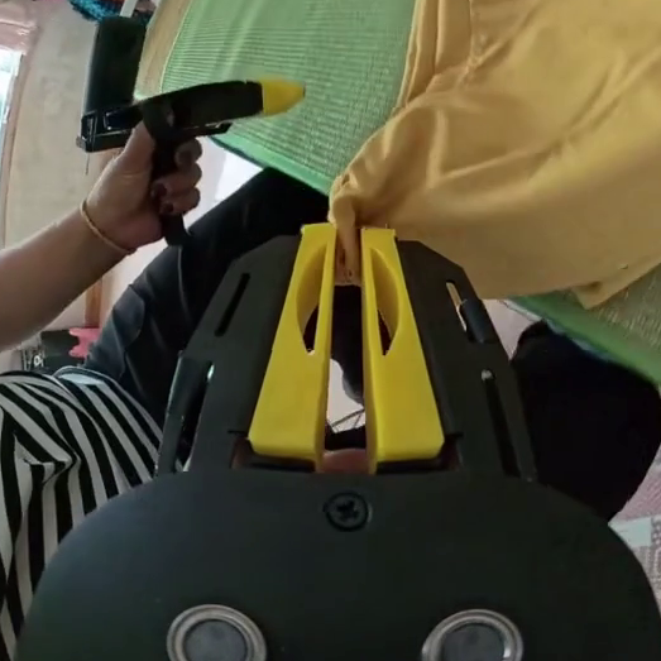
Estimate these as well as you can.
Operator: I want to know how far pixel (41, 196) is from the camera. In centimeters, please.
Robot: around 207.9 centimeters
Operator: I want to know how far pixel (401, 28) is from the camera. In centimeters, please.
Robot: around 21.4 centimeters
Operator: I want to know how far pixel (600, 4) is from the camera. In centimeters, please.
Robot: around 11.0 centimeters
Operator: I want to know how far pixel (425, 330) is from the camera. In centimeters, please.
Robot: around 8.3 centimeters
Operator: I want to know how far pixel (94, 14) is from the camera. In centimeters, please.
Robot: around 133.4 centimeters
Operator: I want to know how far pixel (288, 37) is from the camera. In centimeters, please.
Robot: around 29.8 centimeters
